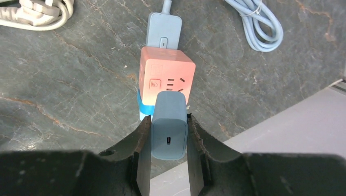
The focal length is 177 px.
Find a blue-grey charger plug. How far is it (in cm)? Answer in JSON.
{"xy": [168, 126], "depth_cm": 12.5}
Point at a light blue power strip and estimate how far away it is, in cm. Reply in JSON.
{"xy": [163, 31], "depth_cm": 23.9}
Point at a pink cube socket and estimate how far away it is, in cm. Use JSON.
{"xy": [166, 79], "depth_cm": 20.7}
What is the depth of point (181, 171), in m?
0.44
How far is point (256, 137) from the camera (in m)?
0.44
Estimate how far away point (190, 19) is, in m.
0.27
